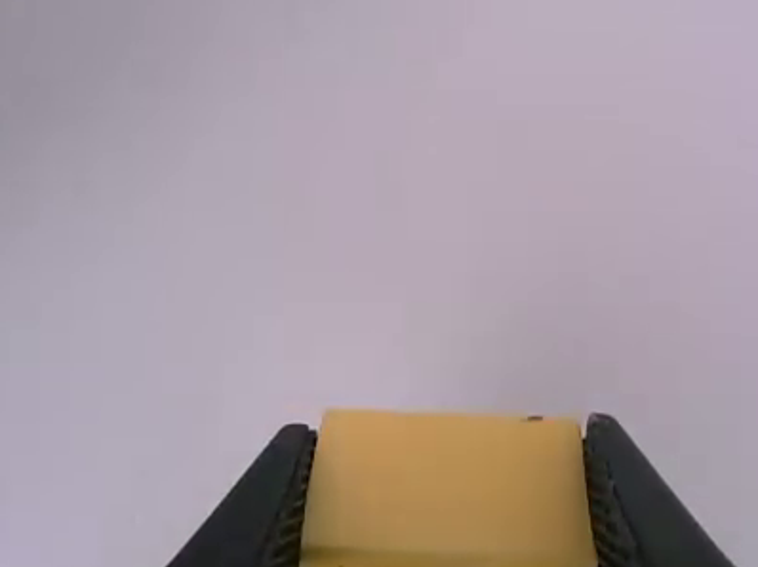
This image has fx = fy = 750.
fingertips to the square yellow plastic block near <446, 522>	1.6 centimeters
